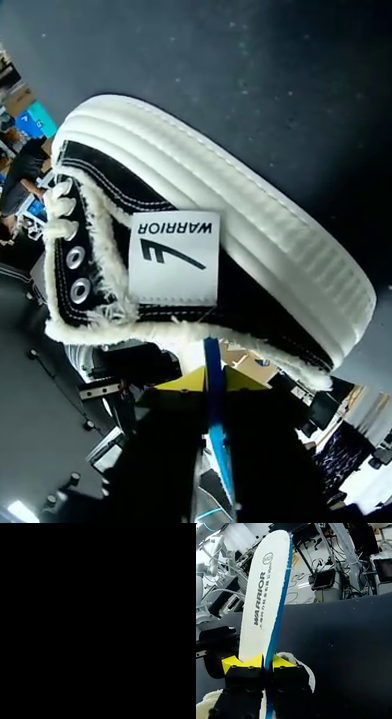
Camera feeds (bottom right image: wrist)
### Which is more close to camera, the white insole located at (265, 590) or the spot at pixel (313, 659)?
the white insole located at (265, 590)

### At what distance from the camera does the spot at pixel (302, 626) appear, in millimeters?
252 millimeters

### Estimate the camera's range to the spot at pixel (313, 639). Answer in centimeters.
22.0 centimeters

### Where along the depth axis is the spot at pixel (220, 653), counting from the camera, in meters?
0.145 meters

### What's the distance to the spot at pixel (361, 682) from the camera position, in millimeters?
132 millimeters

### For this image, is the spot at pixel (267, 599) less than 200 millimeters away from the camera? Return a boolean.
true

